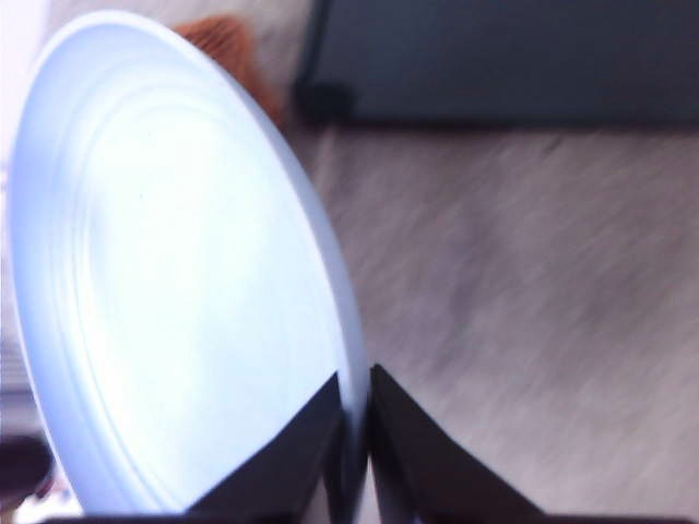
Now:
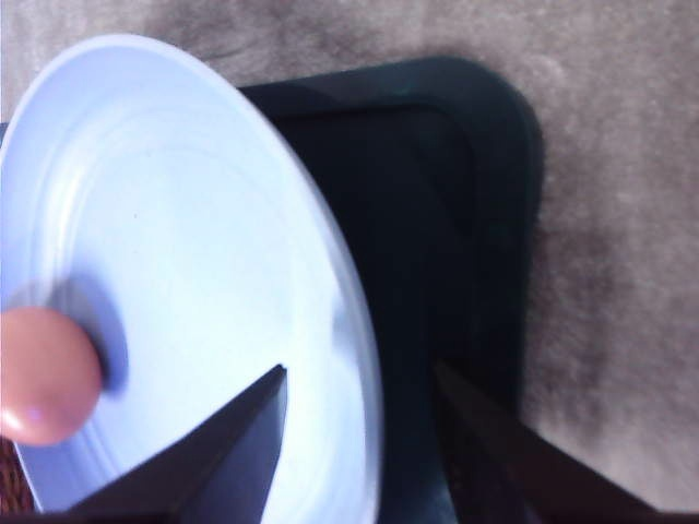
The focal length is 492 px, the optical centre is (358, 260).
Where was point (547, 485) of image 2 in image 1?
on the gripper
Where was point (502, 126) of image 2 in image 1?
out of view
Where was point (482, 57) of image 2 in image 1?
out of view
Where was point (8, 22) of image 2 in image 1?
out of view
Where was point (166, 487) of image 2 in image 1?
on the gripper
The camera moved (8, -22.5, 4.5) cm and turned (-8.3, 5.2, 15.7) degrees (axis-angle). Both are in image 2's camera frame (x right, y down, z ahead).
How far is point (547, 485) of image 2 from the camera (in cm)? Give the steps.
Same point in image 1: it moves with the camera, so can't triangulate
Depth ~ 7.2 cm
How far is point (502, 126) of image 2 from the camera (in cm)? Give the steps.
Same point in image 1: out of view, so can't triangulate
Depth ~ 10.5 cm
